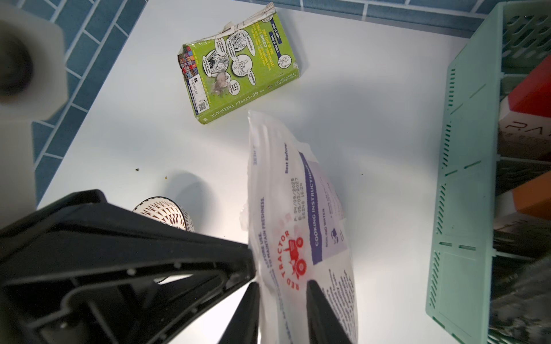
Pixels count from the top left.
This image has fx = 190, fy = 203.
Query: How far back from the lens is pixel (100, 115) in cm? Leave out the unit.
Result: 43.1
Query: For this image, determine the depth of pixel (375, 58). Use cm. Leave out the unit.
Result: 31.8
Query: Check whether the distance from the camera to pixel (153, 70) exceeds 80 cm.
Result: No
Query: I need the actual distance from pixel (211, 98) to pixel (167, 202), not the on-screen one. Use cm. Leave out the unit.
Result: 17.3
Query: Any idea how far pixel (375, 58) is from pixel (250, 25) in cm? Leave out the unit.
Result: 21.5
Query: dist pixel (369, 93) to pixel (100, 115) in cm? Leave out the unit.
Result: 55.7
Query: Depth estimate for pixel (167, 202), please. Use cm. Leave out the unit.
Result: 29.1
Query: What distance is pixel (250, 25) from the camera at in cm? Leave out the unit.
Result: 33.0
